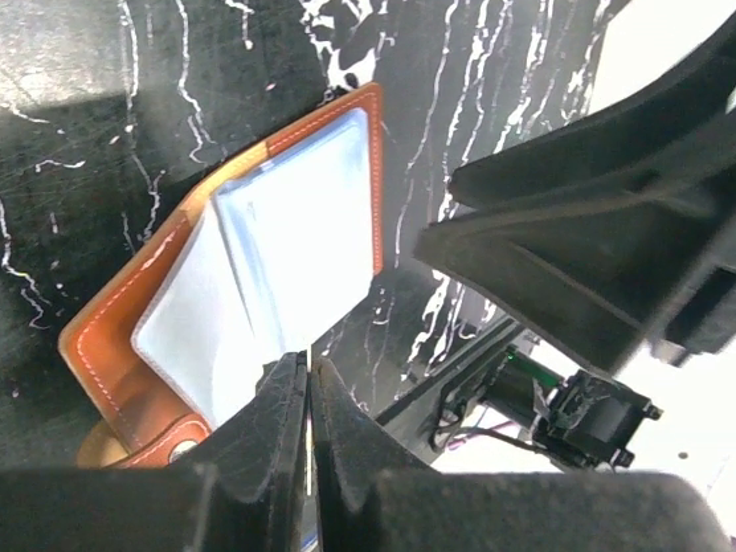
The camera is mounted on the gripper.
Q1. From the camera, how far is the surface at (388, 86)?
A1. roughly 9.7 in

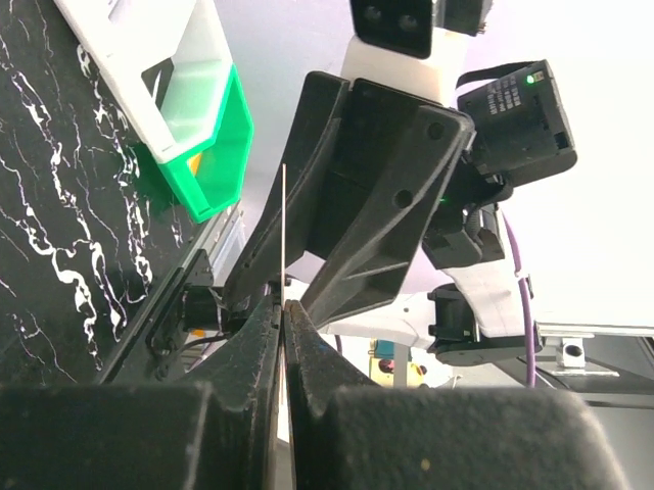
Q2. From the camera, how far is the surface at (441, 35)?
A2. roughly 8.2 in

